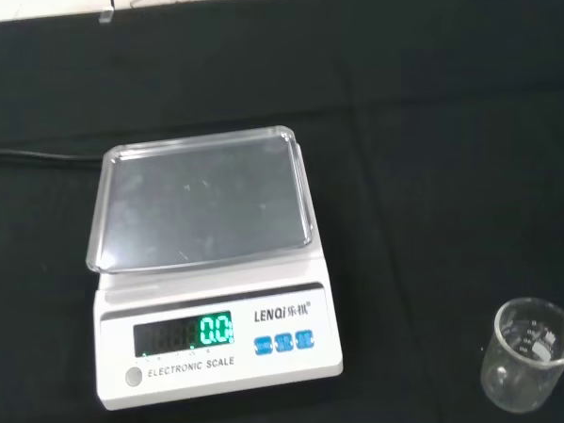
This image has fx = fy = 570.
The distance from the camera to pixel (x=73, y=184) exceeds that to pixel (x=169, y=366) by 20.0 centimetres.
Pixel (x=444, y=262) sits 52.6 centimetres from the camera.
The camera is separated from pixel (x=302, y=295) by 45.6 centimetres.
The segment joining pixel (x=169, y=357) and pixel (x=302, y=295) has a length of 11.3 centimetres.
